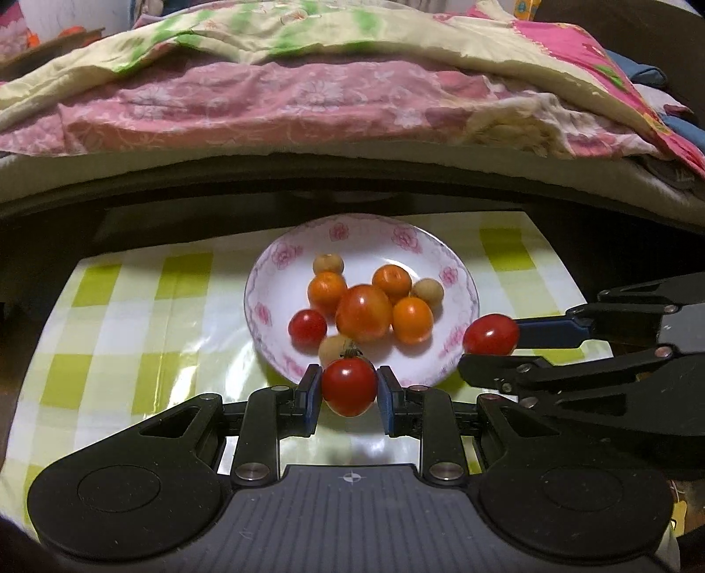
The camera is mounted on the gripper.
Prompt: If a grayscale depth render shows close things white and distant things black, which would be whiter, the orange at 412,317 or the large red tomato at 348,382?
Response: the large red tomato

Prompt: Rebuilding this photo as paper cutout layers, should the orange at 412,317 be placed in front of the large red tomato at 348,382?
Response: no

